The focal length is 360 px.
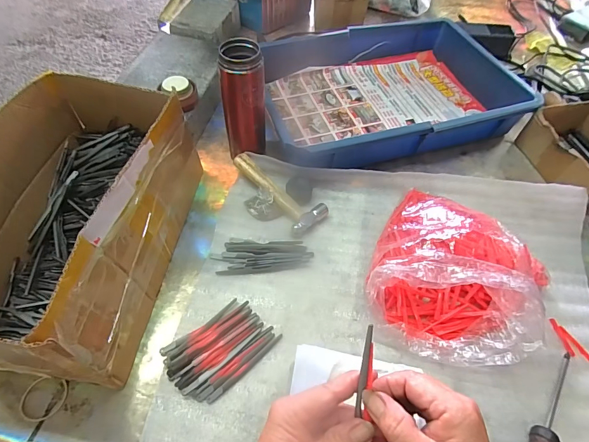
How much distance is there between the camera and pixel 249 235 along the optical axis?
1.584ft

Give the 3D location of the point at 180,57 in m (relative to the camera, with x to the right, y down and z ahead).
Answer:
(-0.206, -0.294, 0.631)

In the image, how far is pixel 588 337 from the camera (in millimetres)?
432

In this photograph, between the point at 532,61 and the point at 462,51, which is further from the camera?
the point at 532,61

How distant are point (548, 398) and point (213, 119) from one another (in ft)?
1.978

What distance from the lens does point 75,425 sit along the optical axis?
350 millimetres

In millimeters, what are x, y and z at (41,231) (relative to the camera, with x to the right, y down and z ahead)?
(-322, 13, 442)

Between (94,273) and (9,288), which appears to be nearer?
(94,273)

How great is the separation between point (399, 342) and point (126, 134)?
435 mm

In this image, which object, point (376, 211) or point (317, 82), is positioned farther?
point (317, 82)

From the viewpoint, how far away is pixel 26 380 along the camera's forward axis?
365mm

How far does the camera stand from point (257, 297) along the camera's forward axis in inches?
17.11

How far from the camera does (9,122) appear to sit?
39.7 centimetres

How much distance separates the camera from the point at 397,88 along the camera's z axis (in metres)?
0.697

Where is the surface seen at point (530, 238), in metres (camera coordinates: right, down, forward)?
(0.338, 0.025, 0.521)

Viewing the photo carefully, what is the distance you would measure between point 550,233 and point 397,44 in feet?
1.550

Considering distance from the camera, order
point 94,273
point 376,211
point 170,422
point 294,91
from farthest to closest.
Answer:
1. point 294,91
2. point 376,211
3. point 170,422
4. point 94,273

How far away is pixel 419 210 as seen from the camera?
464 mm

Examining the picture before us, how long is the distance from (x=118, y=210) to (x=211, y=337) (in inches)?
6.61

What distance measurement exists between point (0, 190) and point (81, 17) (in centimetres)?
189.3

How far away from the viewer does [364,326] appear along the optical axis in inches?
16.39

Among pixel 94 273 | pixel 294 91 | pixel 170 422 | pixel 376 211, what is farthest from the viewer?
pixel 294 91

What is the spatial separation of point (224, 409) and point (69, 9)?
2259 millimetres
